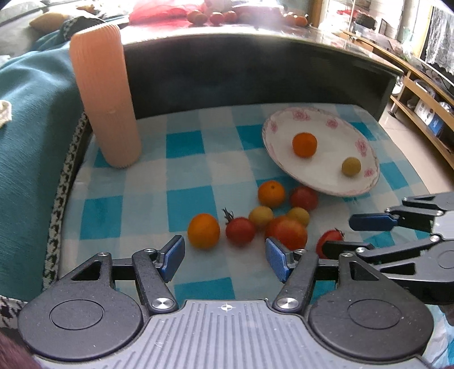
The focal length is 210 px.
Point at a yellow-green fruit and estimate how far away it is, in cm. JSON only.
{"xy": [351, 166], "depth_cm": 25.4}
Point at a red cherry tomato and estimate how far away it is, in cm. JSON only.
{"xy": [240, 230], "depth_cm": 20.1}
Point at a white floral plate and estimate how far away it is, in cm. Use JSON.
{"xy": [326, 176], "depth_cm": 26.6}
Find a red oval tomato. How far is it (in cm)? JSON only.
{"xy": [323, 239], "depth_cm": 19.7}
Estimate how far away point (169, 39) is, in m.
0.227
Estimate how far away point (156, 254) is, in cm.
10.5
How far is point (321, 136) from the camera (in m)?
0.312
